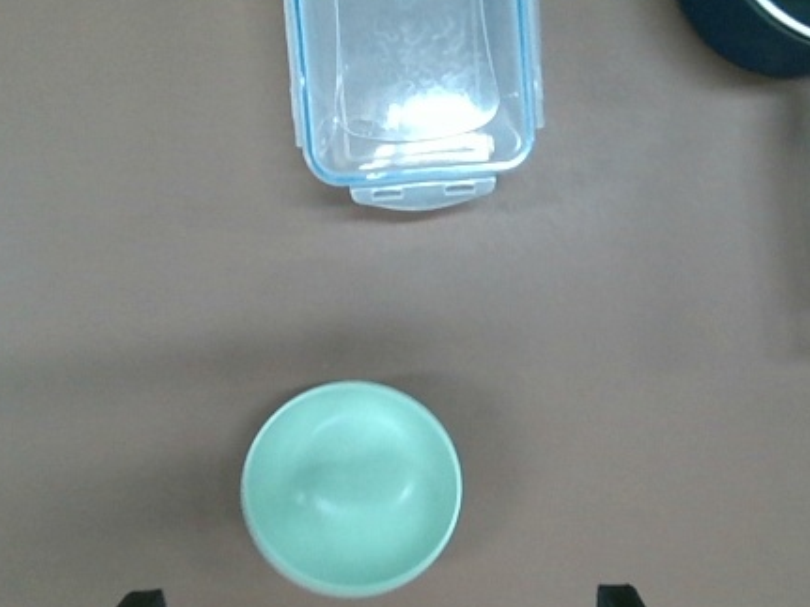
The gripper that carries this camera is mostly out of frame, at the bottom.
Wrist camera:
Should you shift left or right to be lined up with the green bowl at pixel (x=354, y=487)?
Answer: left
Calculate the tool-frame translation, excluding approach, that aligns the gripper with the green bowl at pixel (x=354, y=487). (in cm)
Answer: left: 3.7, down: 7.6
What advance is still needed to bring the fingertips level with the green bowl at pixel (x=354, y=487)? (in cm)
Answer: 30.9
